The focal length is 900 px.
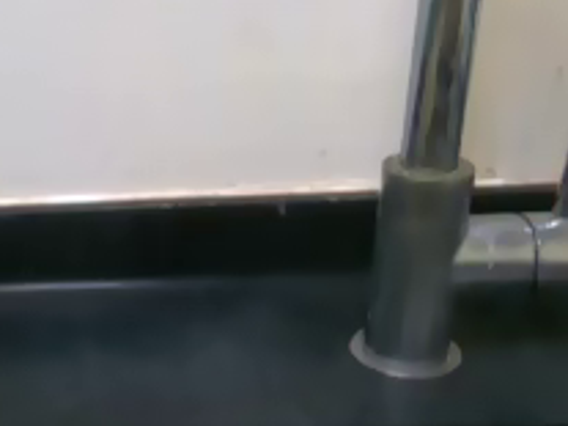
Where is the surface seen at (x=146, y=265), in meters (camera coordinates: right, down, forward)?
(-0.073, 0.027, 0.479)

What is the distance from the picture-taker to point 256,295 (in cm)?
47.3

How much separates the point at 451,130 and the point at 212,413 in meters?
0.147

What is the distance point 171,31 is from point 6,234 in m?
0.134

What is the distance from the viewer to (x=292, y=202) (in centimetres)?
48.1

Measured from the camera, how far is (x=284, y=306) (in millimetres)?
462

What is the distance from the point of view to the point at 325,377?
1.335ft

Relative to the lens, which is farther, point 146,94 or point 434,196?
point 146,94

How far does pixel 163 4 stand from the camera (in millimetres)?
445

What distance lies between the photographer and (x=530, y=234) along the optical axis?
0.406m

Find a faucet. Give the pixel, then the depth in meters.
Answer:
[445, 59], 0.376 meters

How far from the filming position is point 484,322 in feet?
1.505

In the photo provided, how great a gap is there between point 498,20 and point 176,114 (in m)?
0.159

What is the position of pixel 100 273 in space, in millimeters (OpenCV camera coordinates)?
(-98, 32, 476)

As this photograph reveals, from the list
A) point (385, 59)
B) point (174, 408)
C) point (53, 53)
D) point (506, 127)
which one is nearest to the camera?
point (174, 408)

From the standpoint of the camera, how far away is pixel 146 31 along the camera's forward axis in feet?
1.471

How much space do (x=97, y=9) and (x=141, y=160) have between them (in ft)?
0.264

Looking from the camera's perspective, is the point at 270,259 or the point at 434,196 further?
the point at 270,259
